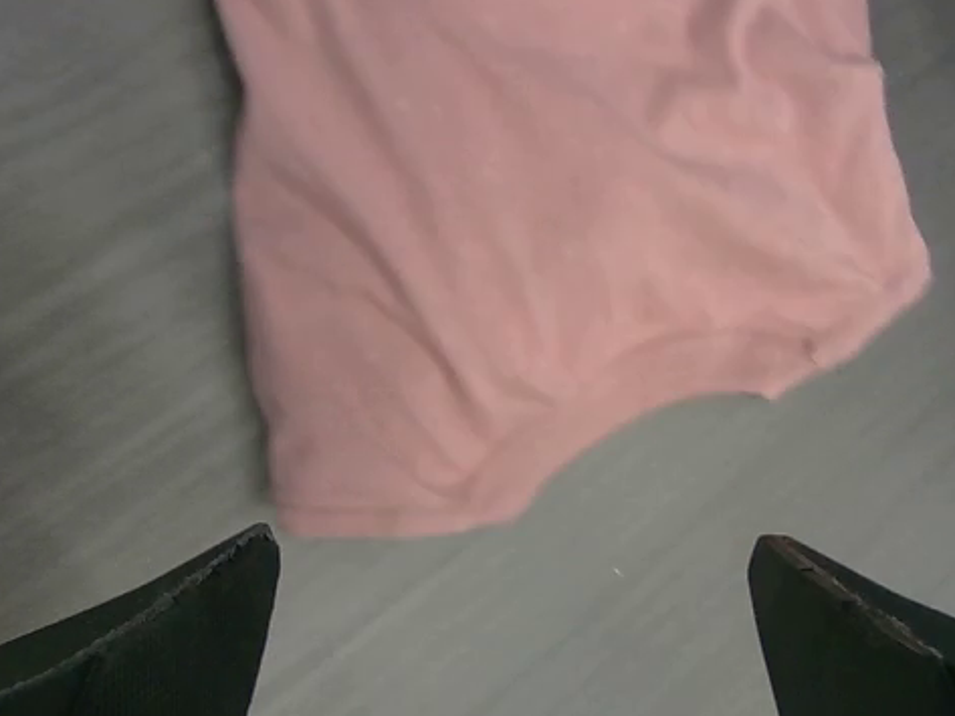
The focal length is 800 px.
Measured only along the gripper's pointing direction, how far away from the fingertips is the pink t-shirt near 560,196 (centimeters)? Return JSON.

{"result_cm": 15.3}

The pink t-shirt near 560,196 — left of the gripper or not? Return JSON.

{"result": false}

